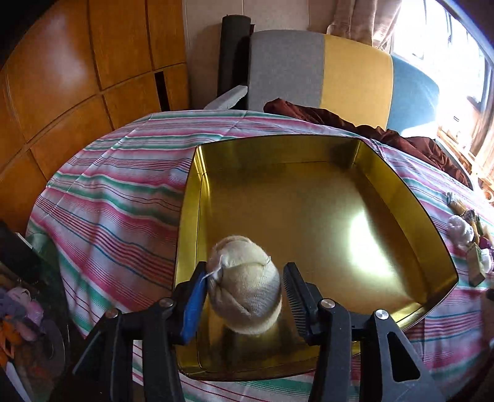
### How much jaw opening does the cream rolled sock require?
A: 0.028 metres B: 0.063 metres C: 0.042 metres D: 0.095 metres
C

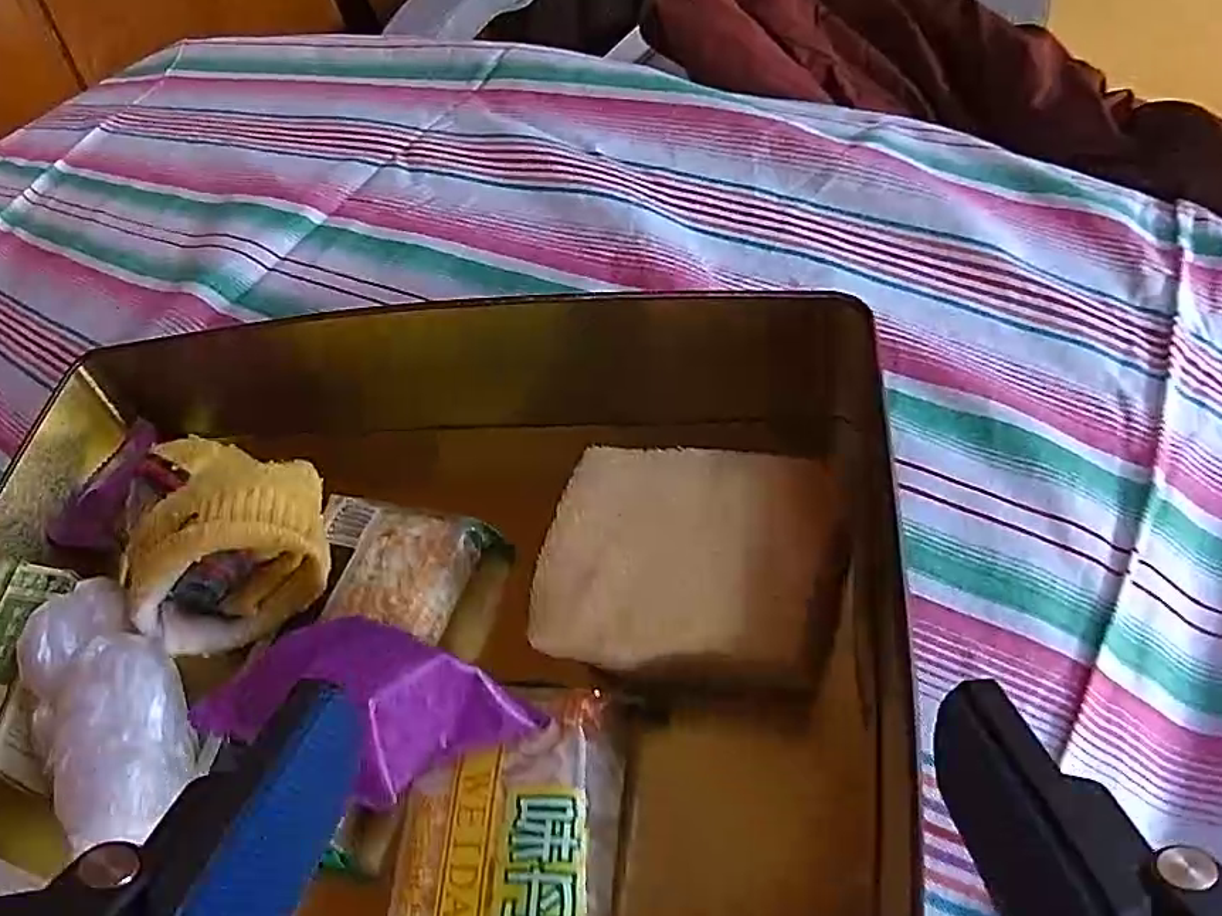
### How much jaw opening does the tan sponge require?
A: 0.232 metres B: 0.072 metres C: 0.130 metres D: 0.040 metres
B

